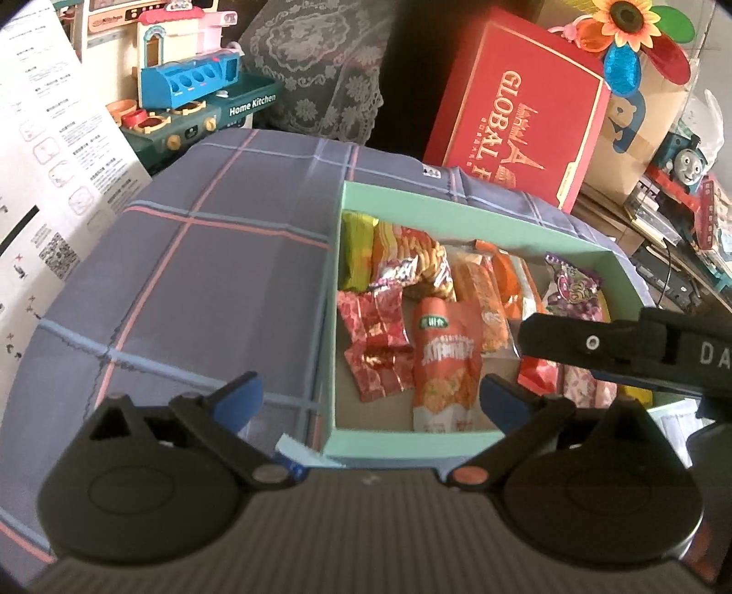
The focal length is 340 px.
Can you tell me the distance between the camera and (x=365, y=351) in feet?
0.816

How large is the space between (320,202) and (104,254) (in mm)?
246

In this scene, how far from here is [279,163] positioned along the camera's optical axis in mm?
421

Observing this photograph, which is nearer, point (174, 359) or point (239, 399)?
point (239, 399)

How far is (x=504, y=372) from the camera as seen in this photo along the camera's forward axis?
0.923ft

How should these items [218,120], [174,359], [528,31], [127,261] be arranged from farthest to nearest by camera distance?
[218,120], [528,31], [127,261], [174,359]

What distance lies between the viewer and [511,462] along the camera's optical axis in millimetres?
62

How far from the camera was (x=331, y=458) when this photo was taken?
204mm

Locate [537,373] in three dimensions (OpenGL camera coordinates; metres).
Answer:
(0.147, -0.069, -0.267)

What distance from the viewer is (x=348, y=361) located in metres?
0.248

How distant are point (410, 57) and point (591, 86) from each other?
1.439 ft

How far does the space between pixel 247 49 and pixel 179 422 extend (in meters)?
1.124

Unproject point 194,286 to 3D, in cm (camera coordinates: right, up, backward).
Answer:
(-15.2, 0.6, -26.7)

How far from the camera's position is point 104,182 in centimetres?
35.0

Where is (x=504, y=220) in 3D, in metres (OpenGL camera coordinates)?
(0.152, 0.083, -0.357)

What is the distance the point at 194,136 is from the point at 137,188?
0.235 metres

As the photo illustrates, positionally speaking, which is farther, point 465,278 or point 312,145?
point 312,145

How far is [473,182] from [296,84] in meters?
0.664

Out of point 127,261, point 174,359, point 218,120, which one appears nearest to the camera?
point 174,359

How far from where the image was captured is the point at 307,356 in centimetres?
25.3

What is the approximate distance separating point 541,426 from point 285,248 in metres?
0.287

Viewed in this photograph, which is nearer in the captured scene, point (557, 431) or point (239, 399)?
point (557, 431)

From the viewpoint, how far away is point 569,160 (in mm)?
582
